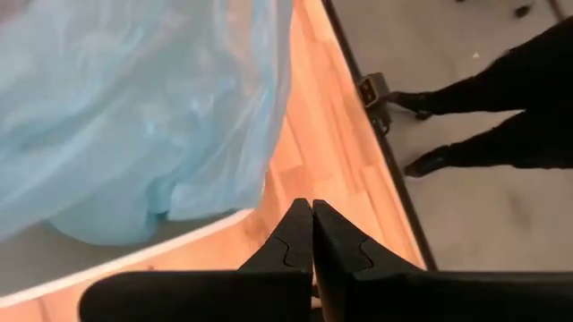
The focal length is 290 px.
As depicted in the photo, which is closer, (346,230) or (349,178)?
(346,230)

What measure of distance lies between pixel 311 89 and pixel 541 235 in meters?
1.70

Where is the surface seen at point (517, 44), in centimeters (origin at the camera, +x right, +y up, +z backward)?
(133.2, 70.2, -167.4)

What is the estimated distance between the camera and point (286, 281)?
3.5 centimetres

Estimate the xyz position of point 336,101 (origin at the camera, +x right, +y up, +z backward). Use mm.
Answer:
(83, 111, -511)

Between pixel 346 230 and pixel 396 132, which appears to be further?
pixel 396 132

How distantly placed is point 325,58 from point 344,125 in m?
0.13

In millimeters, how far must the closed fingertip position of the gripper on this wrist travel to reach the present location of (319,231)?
25

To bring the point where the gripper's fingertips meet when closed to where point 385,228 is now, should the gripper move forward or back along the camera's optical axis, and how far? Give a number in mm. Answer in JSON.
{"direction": "forward", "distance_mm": 372}

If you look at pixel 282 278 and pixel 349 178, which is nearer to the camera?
pixel 282 278

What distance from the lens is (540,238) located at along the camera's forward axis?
1497 millimetres

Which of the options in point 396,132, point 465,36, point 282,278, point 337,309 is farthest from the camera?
point 465,36

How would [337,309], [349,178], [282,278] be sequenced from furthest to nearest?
[349,178], [337,309], [282,278]

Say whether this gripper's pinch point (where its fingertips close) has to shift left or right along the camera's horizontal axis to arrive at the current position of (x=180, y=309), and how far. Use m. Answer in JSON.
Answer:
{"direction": "left", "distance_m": 0.024}

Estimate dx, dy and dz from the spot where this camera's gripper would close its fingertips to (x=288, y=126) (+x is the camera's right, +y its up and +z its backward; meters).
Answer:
(-0.010, 0.082, -0.377)

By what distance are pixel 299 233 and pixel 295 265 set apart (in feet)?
0.05

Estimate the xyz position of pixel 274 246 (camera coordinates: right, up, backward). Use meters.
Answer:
(-0.003, -0.019, -0.069)

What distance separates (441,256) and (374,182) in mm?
1137

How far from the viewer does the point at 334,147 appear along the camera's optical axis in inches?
19.44

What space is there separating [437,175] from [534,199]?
59.2cm

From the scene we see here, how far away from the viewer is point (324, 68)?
52.0 cm

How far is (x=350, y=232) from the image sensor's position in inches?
3.02

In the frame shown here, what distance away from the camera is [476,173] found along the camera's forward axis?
1.50 metres

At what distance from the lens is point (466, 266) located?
1390 millimetres

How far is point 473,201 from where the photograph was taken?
146.6cm

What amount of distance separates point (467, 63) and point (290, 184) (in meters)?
1.60

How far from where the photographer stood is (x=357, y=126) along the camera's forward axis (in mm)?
510
